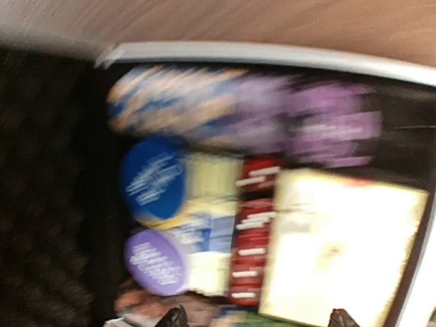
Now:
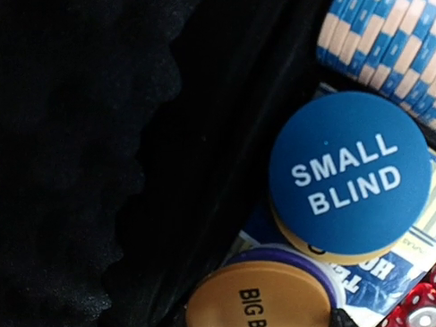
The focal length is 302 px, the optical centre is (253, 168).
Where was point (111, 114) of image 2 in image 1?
[50, 184]
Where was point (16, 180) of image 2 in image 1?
[20, 210]
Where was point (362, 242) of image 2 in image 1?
[170, 211]
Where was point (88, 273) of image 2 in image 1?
[67, 269]
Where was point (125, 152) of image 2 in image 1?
[65, 200]
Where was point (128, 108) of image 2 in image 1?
[58, 181]
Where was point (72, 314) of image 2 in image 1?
[64, 296]
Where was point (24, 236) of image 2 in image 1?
[27, 234]
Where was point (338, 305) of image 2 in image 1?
[190, 253]
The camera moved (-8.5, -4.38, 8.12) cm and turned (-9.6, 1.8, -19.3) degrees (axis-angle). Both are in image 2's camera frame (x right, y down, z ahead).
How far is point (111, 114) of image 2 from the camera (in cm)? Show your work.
In image 1: (50, 184)
Lens distortion: too large to triangulate
Depth ≈ 6.2 cm
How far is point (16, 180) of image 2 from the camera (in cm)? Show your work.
In image 1: (20, 210)
Lens distortion: too large to triangulate
Depth ≈ 4.2 cm
